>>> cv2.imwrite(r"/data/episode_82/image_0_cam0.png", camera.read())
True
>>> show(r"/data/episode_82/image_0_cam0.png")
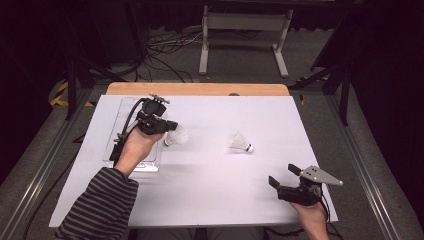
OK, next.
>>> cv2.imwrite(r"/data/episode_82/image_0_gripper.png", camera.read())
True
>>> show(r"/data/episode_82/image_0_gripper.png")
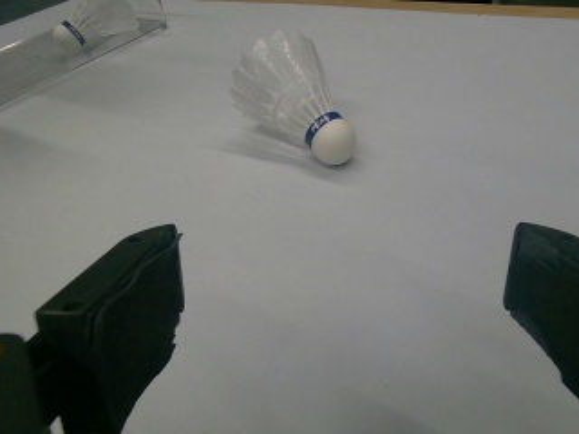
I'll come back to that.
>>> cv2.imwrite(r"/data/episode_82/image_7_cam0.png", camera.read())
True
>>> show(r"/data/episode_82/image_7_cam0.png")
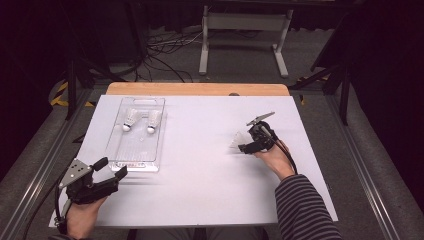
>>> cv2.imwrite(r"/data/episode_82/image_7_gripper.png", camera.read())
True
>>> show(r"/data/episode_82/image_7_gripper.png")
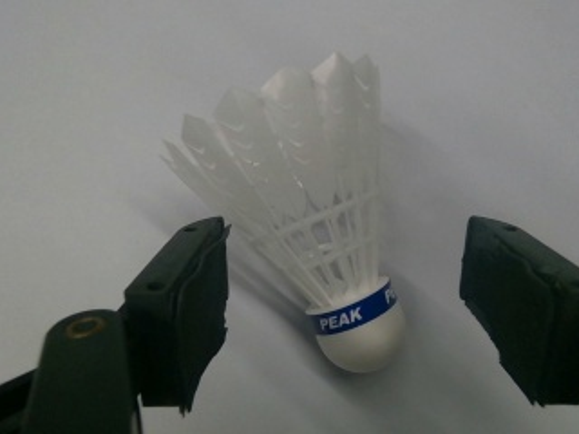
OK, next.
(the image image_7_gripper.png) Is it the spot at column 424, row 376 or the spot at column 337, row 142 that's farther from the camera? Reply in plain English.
It would be the spot at column 424, row 376.
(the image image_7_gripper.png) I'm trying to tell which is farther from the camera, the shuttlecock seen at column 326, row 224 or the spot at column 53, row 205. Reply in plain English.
I think the spot at column 53, row 205.
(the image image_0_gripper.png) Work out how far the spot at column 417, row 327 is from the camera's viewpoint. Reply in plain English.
The depth is 145 mm.
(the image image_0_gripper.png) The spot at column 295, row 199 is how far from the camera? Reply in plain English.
Roughly 208 mm.
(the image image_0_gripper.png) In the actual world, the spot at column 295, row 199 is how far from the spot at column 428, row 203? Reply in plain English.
About 67 mm, straight-line.
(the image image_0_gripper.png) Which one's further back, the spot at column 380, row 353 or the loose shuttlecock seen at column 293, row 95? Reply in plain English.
The farther one is the loose shuttlecock seen at column 293, row 95.
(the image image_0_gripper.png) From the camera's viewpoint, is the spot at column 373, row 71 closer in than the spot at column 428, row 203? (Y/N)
N
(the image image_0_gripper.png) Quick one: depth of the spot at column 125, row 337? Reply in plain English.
About 69 mm from the camera.
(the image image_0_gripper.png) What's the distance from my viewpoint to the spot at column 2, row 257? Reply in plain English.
That's 207 mm.
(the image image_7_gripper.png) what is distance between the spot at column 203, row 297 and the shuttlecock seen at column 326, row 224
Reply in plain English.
Close to 34 mm.
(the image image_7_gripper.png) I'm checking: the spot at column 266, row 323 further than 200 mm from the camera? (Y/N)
N
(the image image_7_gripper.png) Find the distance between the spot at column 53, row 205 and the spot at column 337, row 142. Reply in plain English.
I get 110 mm.
